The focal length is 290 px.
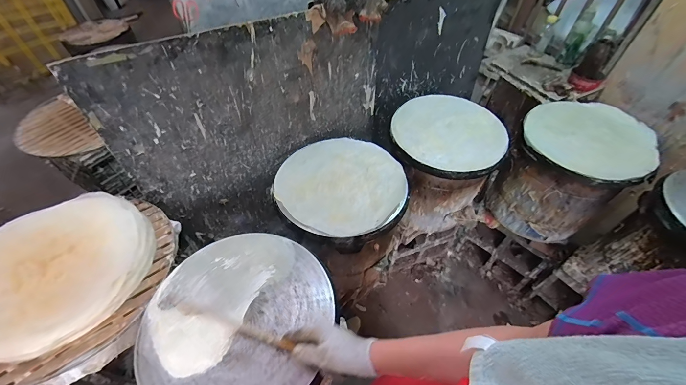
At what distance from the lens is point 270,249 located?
697mm

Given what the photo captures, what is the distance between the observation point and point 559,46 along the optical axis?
1.646m

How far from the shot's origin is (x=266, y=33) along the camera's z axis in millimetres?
782

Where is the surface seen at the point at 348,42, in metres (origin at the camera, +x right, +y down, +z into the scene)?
(0.018, -0.482, 0.938)

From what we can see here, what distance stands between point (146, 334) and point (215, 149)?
530 mm

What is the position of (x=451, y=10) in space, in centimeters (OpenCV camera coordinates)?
(41.8, -70.1, 112.8)

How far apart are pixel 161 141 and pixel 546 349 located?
918mm

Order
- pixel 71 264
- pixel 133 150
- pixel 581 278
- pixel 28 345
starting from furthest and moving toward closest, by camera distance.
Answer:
pixel 581 278
pixel 133 150
pixel 71 264
pixel 28 345

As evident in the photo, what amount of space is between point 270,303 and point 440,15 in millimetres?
1169

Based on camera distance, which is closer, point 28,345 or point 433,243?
point 28,345

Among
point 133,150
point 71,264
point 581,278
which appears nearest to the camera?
point 71,264

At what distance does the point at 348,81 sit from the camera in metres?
1.041

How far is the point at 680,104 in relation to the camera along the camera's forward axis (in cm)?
123.1

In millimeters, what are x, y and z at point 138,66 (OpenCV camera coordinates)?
(-474, -292, 678)

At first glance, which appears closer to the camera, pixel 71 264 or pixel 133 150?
pixel 71 264

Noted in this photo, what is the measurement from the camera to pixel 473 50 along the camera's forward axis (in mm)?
1423

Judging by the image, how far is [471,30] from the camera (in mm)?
1309

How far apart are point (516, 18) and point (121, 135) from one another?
2441 mm

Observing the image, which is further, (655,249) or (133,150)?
(655,249)

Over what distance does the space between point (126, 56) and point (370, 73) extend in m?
0.734

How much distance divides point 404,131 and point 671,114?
3.955ft

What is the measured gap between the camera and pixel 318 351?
472 millimetres

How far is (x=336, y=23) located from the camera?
84.0 centimetres
